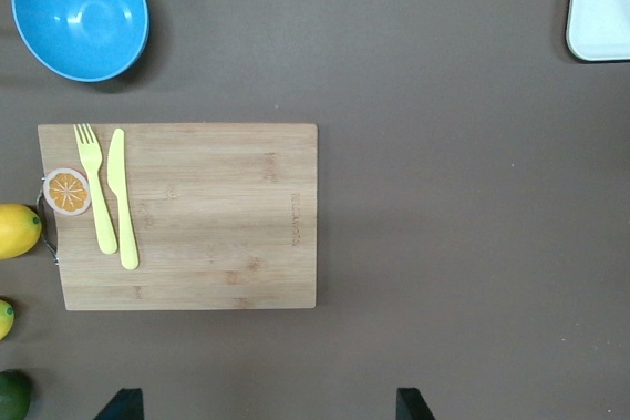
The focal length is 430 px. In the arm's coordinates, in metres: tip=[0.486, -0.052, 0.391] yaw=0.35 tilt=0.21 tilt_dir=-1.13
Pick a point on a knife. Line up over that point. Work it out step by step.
Knife: at (115, 155)
Where the gripper would land: (282, 195)
Gap right in the image ≈ -0.197 m
Gap up in the image ≈ 0.054 m
Image right, in the arm's axes = (cos(yaw), sin(yaw)) = (cos(0.35), sin(0.35)) = (0.939, 0.343)
Image up, in the arm's axes = (-sin(yaw), cos(yaw)) = (-0.343, 0.939)
Move = gap right × image right + gap up × image up = -0.197 × (0.939, 0.343) + 0.054 × (-0.343, 0.939) = (-0.204, -0.017) m
Goal = tip + move = (0.486, -0.052) + (-0.204, -0.017) = (0.282, -0.069) m
Length of the move = √((-0.204)² + (-0.017)²) = 0.205 m
Lined up already (within 0.02 m)? 0.205 ≥ 0.02, so no
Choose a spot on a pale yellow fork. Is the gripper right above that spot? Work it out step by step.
Pale yellow fork: at (89, 147)
Where the gripper would land: (282, 195)
Gap right in the image ≈ -0.227 m
Gap up in the image ≈ 0.065 m
Image right, in the arm's axes = (cos(yaw), sin(yaw)) = (cos(0.35), sin(0.35)) = (0.939, 0.343)
Image up, in the arm's axes = (-sin(yaw), cos(yaw)) = (-0.343, 0.939)
Move = gap right × image right + gap up × image up = -0.227 × (0.939, 0.343) + 0.065 × (-0.343, 0.939) = (-0.235, -0.017) m
Goal = tip + move = (0.486, -0.052) + (-0.235, -0.017) = (0.251, -0.069) m
Length of the move = √((-0.235)² + (-0.017)²) = 0.236 m
Lined up (within 0.02 m)? 0.236 ≥ 0.02, so no
